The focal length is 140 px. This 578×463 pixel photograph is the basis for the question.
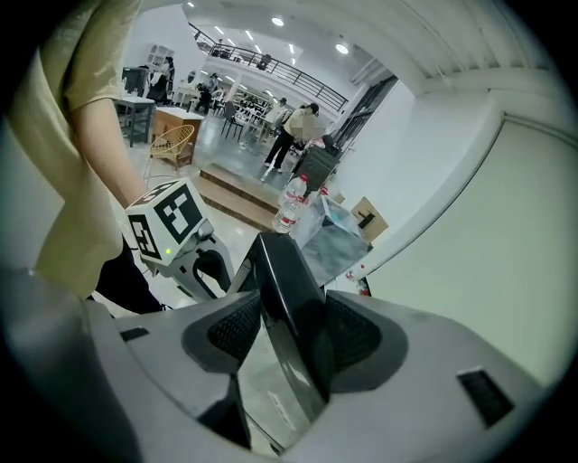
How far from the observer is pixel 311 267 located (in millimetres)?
1245

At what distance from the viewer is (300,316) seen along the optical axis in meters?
0.096

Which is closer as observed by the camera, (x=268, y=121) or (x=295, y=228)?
(x=295, y=228)

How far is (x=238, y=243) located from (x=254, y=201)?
26.95 inches

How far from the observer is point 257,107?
4483 mm

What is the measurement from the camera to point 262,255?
119 mm

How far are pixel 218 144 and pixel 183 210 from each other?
3.353 metres

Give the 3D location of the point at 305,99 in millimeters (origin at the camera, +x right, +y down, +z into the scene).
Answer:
(616, -5410, 4558)

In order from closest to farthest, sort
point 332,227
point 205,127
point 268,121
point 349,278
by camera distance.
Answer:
1. point 332,227
2. point 349,278
3. point 205,127
4. point 268,121

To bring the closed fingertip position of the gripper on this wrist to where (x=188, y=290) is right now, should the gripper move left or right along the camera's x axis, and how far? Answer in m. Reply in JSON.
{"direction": "left", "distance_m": 0.142}

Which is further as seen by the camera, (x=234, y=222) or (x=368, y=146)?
(x=368, y=146)

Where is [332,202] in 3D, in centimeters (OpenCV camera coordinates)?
(41.9, -24.4, 133.5)

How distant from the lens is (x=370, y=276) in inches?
46.60

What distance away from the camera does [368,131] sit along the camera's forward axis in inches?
82.54

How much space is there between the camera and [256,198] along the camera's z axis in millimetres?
1824

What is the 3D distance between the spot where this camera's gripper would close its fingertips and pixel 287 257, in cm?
3.0

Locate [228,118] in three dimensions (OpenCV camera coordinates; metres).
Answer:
(-1.391, -2.399, 2.439)

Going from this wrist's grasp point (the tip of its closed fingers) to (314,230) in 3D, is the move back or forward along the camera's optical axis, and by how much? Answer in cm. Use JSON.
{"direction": "forward", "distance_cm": 92.8}

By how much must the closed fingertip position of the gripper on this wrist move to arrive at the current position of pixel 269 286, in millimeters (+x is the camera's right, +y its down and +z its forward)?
(-11, -3, 2)

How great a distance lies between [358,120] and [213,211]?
4.908m

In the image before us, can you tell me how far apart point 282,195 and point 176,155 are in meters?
1.642

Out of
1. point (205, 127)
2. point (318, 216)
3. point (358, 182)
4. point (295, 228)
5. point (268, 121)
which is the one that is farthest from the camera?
point (268, 121)

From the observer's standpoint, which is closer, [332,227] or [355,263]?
[332,227]

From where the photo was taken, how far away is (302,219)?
147.0cm

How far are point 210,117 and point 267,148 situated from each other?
2.656 meters

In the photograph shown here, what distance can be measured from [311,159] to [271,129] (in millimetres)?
3156

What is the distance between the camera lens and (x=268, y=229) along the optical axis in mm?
1693
